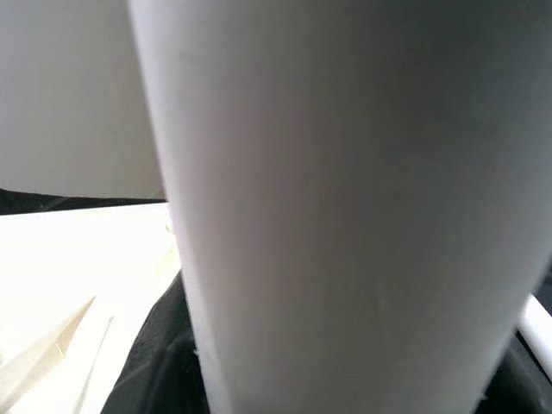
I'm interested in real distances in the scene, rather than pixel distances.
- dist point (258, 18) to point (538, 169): 4 centimetres
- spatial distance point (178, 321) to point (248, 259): 2 centimetres
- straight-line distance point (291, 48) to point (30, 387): 30 centimetres
